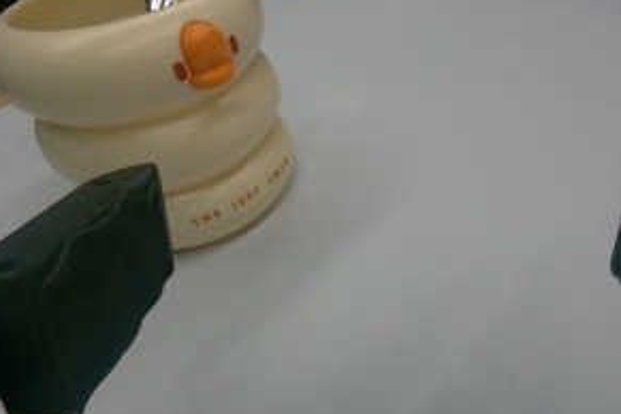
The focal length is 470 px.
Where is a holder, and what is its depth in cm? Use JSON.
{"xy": [146, 107], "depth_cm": 15.6}
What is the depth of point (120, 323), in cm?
7.3
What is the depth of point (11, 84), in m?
0.152
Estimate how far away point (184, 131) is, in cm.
16.7
